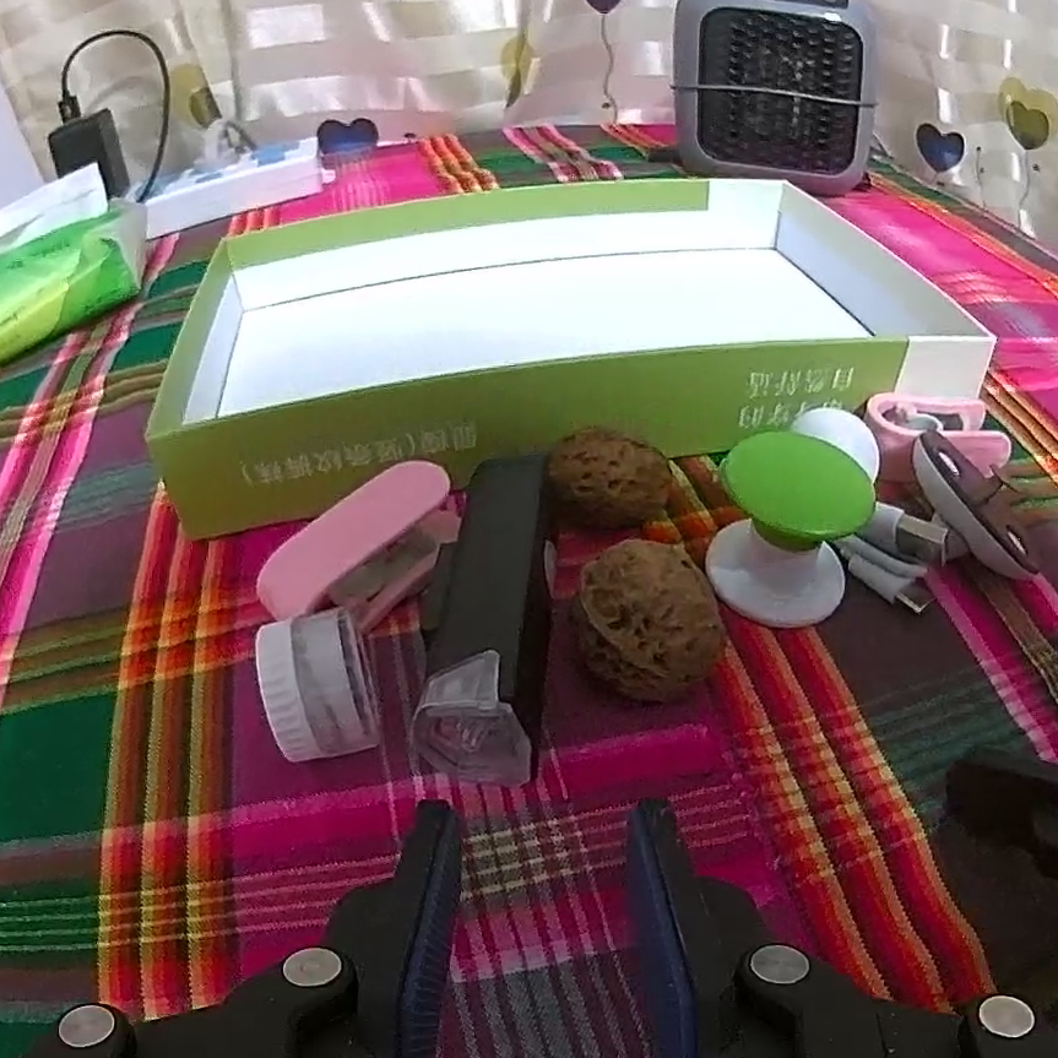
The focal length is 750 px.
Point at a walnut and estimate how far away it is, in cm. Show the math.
Position in the image: (646, 618)
Edge pixels: (624, 542), (667, 702)
Size in pixels = √((667 − 624)² + (702 − 542)²) = 166 px
Actual size ≈ 3.2 cm
Depth = focal length × actual size / size in pixels = 750 × 3.2 / 166 = 14.5 cm
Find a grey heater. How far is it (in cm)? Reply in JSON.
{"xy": [775, 59], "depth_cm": 31.8}
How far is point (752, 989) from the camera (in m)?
0.074
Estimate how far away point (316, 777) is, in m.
0.142
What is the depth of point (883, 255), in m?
0.230
